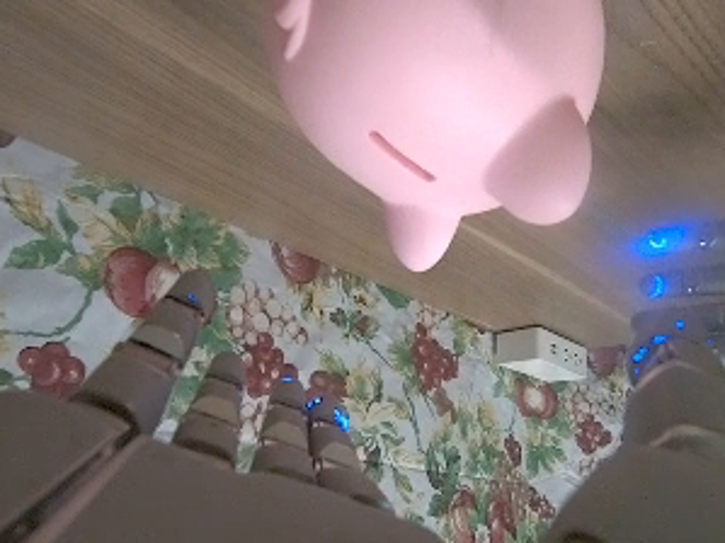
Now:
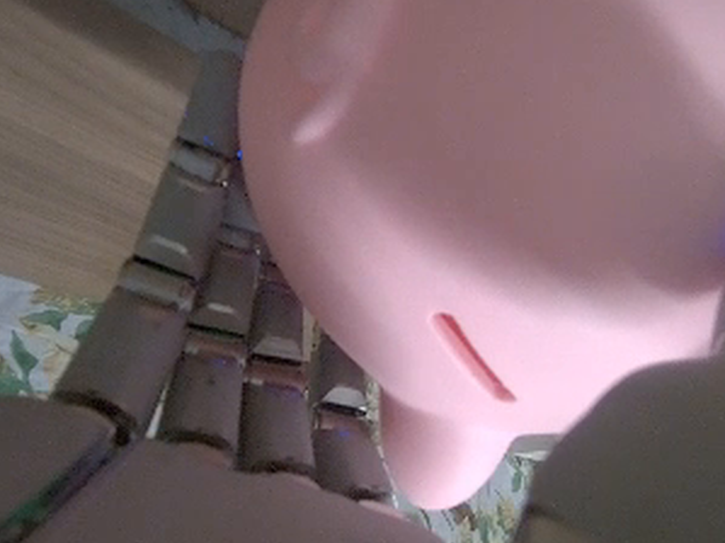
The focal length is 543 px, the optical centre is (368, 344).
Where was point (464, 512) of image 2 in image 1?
[446, 405]
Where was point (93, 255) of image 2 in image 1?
[128, 134]
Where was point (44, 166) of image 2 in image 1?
[94, 42]
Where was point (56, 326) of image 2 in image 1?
[94, 199]
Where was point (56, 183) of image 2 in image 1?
[103, 59]
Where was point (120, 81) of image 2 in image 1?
out of view
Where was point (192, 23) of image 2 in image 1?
out of view
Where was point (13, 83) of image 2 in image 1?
out of view
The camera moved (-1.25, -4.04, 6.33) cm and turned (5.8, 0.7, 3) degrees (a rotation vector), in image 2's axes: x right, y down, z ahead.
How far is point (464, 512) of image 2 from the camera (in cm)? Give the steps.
In image 1: (446, 405)
Lens distortion: small, but non-square pixels can throw off triangulation
Estimated depth ≈ 61.3 cm
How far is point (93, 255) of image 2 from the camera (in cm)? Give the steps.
In image 1: (128, 134)
Lens distortion: small, but non-square pixels can throw off triangulation
Estimated depth ≈ 34.2 cm
